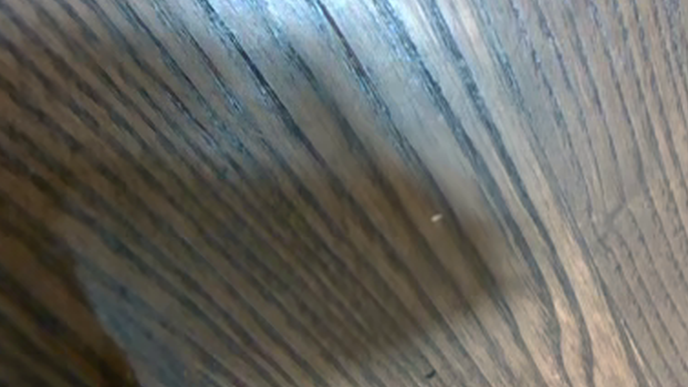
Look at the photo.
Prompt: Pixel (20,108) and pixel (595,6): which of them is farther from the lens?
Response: pixel (595,6)

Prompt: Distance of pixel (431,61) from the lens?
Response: ~96 millimeters

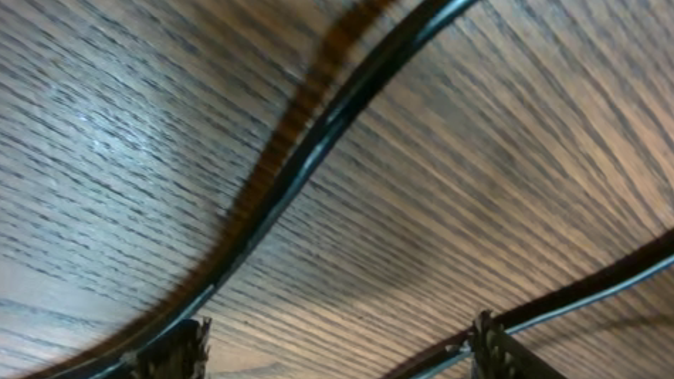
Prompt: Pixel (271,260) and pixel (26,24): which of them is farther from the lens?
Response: pixel (271,260)

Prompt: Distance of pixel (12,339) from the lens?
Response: ~116 millimeters

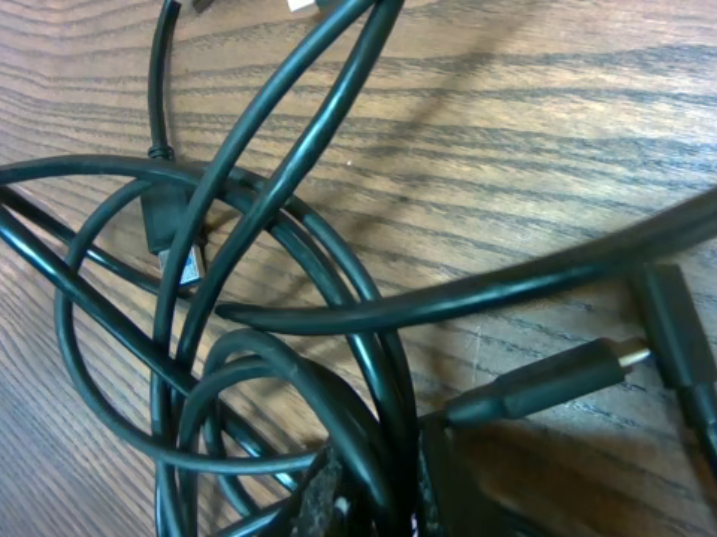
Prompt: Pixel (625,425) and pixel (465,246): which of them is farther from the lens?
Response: pixel (465,246)

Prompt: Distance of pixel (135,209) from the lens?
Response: ~180 millimeters

